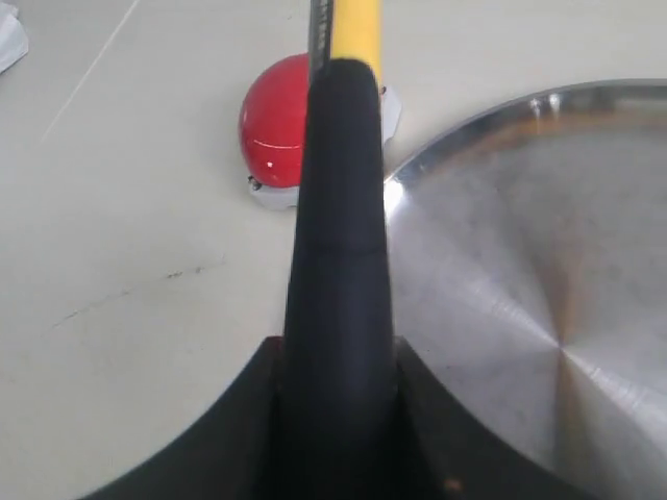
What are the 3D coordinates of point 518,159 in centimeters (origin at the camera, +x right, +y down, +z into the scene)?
(10.0, -3.8, 27.6)

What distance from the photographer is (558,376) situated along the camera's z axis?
22.6cm

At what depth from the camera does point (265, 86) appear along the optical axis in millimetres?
313

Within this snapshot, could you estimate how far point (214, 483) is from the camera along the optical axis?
0.063 meters

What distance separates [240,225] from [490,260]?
0.187m

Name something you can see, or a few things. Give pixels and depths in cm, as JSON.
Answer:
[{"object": "hammer handle", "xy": [339, 208], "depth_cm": 10.1}, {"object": "plate", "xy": [521, 261], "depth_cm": 25.4}, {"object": "button", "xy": [273, 136], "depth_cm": 30.6}]

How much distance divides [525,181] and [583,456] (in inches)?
5.18

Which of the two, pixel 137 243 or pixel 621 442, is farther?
pixel 137 243

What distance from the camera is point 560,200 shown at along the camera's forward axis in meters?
0.257

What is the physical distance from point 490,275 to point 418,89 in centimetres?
14.7

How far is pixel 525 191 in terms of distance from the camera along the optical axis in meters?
0.268

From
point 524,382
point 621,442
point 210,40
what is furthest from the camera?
point 210,40

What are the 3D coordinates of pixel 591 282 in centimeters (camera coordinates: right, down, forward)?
(11.7, 2.4, 23.5)

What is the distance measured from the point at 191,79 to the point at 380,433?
476 mm

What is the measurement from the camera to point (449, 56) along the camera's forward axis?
1.123ft

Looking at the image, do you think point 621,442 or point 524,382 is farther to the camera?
point 524,382

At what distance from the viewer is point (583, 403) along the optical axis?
21.6cm

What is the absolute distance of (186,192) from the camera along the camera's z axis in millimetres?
428
